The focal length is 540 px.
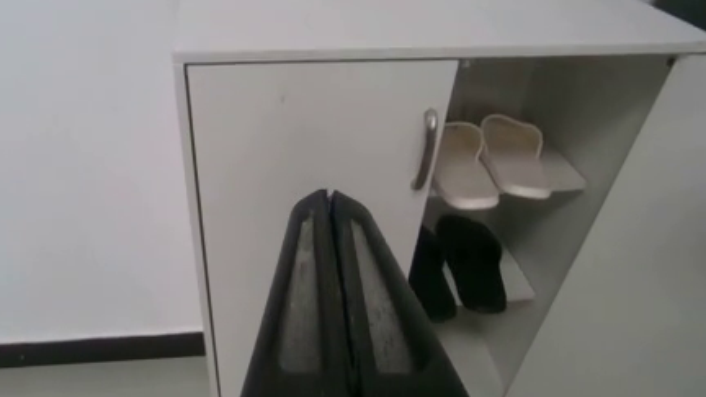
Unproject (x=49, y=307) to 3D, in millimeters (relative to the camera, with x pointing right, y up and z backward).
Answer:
(-599, -216, -977)

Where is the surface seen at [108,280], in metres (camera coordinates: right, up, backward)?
(-0.469, -0.156, -0.968)

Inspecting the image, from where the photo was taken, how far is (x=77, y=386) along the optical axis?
3.356 feet

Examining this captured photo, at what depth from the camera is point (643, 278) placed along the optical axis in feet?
2.407

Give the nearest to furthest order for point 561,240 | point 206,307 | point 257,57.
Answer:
point 257,57 → point 206,307 → point 561,240

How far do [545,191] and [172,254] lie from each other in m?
0.643

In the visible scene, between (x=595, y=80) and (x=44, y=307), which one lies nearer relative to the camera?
(x=595, y=80)

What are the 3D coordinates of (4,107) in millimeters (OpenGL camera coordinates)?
(-516, 137, -739)

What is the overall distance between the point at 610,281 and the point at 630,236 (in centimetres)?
7.6

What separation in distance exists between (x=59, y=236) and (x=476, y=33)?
0.753 metres

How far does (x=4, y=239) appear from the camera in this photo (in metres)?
0.865

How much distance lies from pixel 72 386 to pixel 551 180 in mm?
978

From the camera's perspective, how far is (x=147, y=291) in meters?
1.006

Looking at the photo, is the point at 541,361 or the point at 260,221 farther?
the point at 541,361

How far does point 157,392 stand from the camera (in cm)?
104.6

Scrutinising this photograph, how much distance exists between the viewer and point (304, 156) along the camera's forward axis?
0.571m

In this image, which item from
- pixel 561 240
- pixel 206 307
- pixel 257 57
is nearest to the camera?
pixel 257 57

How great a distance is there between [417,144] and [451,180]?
150 millimetres

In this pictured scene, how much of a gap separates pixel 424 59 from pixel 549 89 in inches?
15.28

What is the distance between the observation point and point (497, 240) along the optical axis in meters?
0.928

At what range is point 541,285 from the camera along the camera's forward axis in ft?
2.892

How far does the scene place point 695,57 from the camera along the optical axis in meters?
0.617

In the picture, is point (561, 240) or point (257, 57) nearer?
point (257, 57)
